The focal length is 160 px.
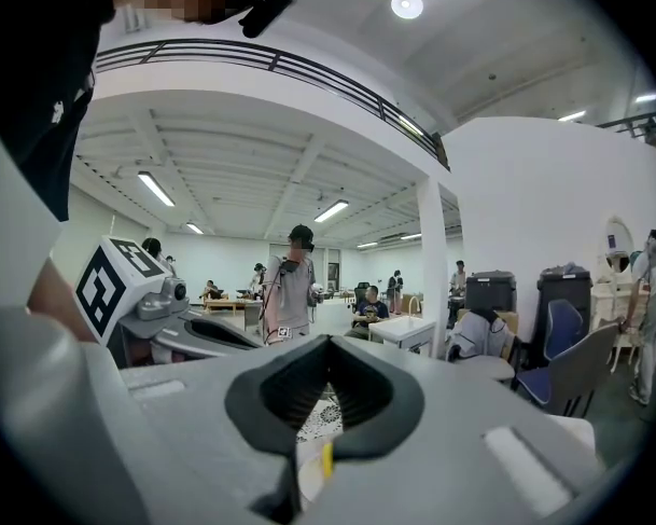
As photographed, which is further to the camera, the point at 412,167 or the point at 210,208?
the point at 210,208

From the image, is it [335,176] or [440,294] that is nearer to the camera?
[440,294]

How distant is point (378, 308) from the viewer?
7.912 ft

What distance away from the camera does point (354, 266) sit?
5726 mm

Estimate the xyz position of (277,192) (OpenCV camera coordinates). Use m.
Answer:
(-0.926, -1.273, 2.737)

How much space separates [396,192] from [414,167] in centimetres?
111.1

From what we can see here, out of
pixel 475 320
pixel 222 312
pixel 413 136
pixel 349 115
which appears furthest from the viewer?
pixel 222 312

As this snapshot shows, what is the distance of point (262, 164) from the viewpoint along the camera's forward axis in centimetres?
192.9

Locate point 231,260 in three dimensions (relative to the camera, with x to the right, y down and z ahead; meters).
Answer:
(-3.354, -0.055, 5.140)

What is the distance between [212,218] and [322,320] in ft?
13.409

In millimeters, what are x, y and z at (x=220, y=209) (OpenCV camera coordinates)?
(-2556, -1232, 3324)

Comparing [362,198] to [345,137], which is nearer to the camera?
[345,137]

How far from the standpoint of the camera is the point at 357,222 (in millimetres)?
4328

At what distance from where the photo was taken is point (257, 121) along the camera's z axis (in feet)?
3.986

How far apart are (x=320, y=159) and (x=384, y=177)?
1053mm

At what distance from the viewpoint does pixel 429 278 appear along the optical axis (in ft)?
5.925

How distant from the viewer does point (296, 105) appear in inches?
38.15

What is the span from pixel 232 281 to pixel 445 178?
247.97 inches

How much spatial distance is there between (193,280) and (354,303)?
5.323 meters

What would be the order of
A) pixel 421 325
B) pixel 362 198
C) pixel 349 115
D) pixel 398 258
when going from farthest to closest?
pixel 398 258 → pixel 362 198 → pixel 421 325 → pixel 349 115

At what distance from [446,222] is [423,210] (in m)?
2.954

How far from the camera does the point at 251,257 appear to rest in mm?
5406

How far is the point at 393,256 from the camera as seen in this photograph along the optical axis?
574.3 cm
